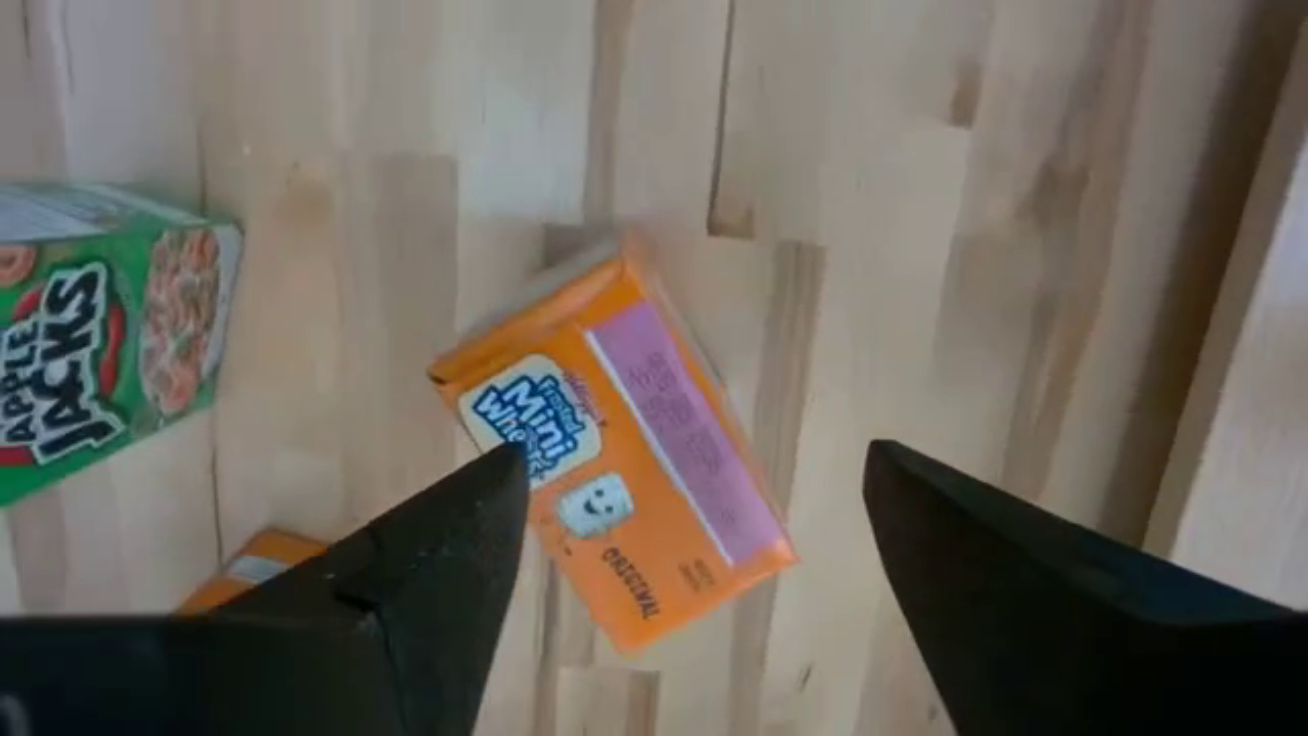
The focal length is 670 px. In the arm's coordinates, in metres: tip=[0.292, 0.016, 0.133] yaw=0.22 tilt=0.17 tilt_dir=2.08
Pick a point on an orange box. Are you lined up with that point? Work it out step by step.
Orange box: at (579, 379)
Going straight down, the gripper lands at: (706, 446)
Gap right in the image ≈ -0.024 m
Gap up in the image ≈ 0.013 m
Image right, in the arm's axes = (cos(yaw), sin(yaw)) = (cos(0.22), sin(0.22)) = (0.976, 0.218)
Image up, in the arm's axes = (-sin(yaw), cos(yaw)) = (-0.218, 0.976)
Move = gap right · image right + gap up · image up = -0.024 · (0.976, 0.218) + 0.013 · (-0.218, 0.976) = (-0.026, 0.007) m
Goal = tip + move = (0.292, 0.016) + (-0.026, 0.007) = (0.266, 0.023) m
Length of the move = √((-0.026)² + 0.007²) = 0.027 m
Lined up (within 0.02 m)? 0.027 ≥ 0.02, so no
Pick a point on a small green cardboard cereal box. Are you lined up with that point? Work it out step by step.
Small green cardboard cereal box: at (115, 264)
Going straight down, the gripper lands at: (706, 446)
Gap right in the image ≈ -0.157 m
Gap up in the image ≈ 0.030 m
Image right, in the arm's axes = (cos(yaw), sin(yaw)) = (cos(0.22), sin(0.22)) = (0.976, 0.218)
Image up, in the arm's axes = (-sin(yaw), cos(yaw)) = (-0.218, 0.976)
Move = gap right · image right + gap up · image up = -0.157 · (0.976, 0.218) + 0.030 · (-0.218, 0.976) = (-0.160, -0.005) m
Goal = tip + move = (0.292, 0.016) + (-0.160, -0.005) = (0.132, 0.011) m
Length of the move = √((-0.160)² + (-0.005)²) = 0.160 m
Lined up (within 0.02 m)? 0.160 ≥ 0.02, so no
